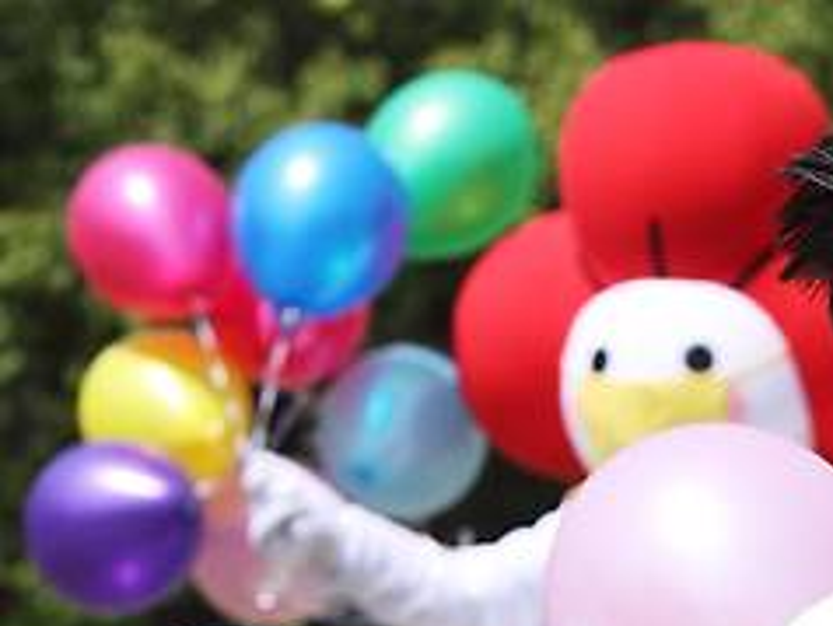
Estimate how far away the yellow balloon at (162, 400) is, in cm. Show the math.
Opposite edges: (84, 369), (248, 439)
Real size ≈ 33.7 cm
Apparent size = sqrt((248 - 84)^2 + (439 - 369)^2) = 178 px
Focal length ≈ 7270 px
Distance from the camera = focal length * real size / apparent size = 7270 * 33.7 / 178 = 1376.4 cm
